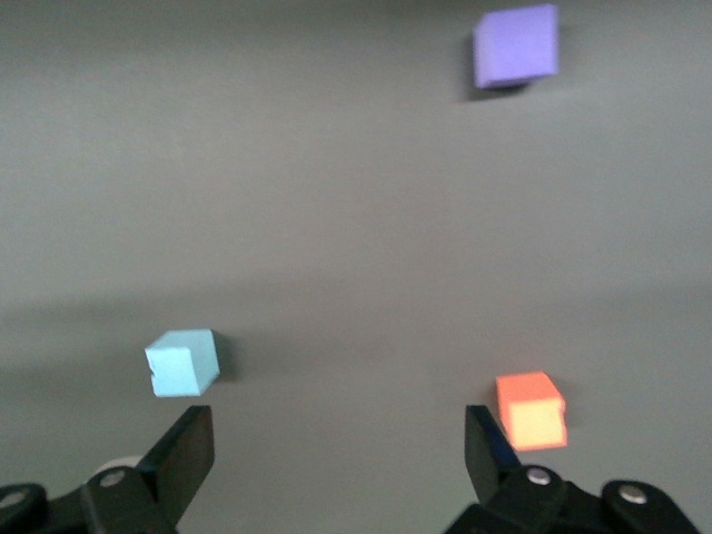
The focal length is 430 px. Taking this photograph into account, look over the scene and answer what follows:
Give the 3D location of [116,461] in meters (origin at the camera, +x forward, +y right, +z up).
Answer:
(0.626, -0.356, -0.283)

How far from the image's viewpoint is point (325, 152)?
497 millimetres

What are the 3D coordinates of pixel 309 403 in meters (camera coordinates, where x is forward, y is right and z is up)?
(0.584, -0.066, -0.183)

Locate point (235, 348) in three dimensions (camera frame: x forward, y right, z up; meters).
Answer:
(0.570, -0.164, -0.106)

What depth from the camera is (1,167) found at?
52.3 cm

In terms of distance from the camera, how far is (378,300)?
1.770 feet

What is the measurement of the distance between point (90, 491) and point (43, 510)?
1.0 cm

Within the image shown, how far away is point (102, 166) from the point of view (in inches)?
20.32

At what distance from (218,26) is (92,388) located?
504 millimetres

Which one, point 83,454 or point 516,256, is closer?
point 516,256

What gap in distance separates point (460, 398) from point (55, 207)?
57.2 centimetres

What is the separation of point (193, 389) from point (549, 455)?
478 millimetres

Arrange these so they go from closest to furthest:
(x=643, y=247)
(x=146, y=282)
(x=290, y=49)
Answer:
(x=290, y=49), (x=643, y=247), (x=146, y=282)

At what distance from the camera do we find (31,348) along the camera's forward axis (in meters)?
0.588

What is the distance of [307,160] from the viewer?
50.0 centimetres

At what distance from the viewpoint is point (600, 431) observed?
22.44 inches

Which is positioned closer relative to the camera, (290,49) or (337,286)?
(290,49)

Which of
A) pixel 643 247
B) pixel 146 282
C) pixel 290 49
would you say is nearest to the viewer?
pixel 290 49

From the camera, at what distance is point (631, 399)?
55.6cm

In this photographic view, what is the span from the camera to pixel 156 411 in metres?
0.602

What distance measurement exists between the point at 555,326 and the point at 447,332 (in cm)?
13.4
